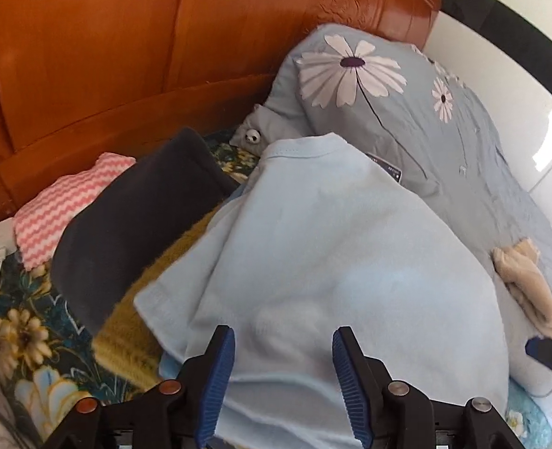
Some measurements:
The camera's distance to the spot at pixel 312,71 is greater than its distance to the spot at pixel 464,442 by 0.434 metres.
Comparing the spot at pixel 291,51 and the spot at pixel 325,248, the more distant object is the spot at pixel 291,51.
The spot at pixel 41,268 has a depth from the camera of 0.296 metres.
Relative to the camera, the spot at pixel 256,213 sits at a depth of 0.157 metres.
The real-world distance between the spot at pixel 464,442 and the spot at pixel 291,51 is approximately 0.595 metres.
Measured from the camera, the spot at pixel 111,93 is 0.338 metres away.
